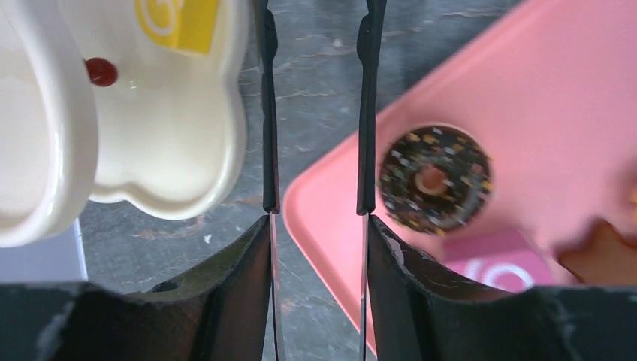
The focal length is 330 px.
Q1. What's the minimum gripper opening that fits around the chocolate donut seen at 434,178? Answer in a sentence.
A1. To fit around the chocolate donut seen at 434,178, the fingers should spread 64 millimetres.

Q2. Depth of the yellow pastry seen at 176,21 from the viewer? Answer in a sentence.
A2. Relative to the camera, the yellow pastry seen at 176,21 sits at a depth of 221 millimetres.

